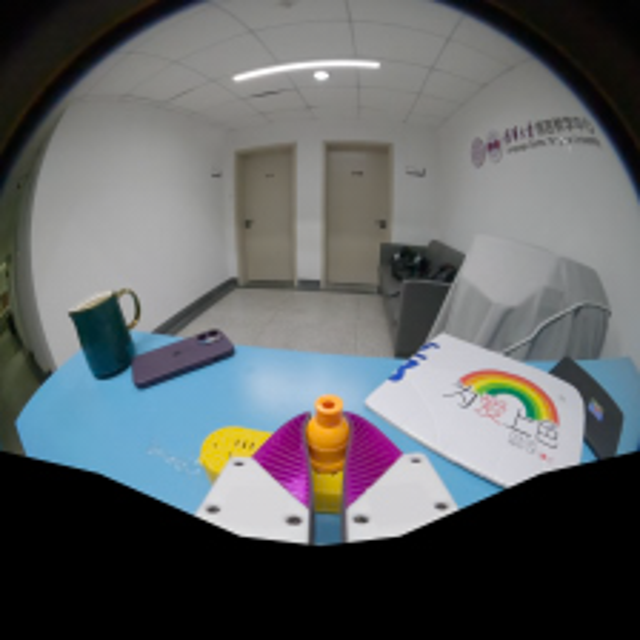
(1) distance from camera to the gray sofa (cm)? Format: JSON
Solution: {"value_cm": 152.1}
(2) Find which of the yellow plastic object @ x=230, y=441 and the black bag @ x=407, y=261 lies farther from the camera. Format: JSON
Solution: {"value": "black bag"}
